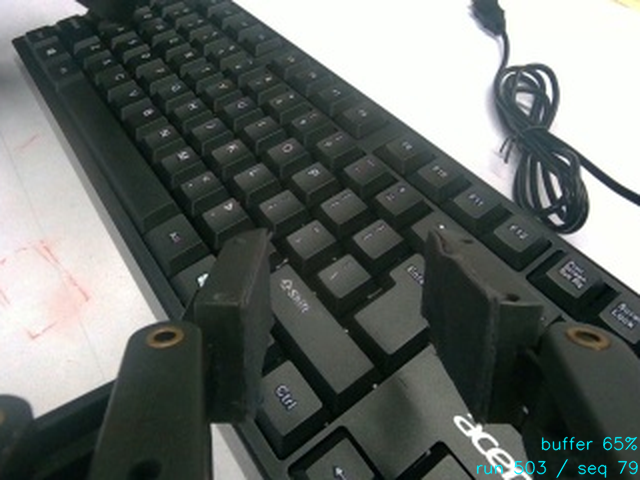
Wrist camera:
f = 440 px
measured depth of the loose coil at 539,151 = 197 millimetres
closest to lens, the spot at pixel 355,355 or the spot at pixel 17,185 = the spot at pixel 355,355
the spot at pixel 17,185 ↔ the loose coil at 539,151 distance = 241 millimetres
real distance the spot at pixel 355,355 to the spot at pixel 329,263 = 35 millimetres
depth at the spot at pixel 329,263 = 152 millimetres
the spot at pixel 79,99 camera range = 211 millimetres
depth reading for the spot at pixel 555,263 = 149 millimetres
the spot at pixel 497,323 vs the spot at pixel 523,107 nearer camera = the spot at pixel 497,323
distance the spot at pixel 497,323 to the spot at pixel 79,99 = 220 millimetres
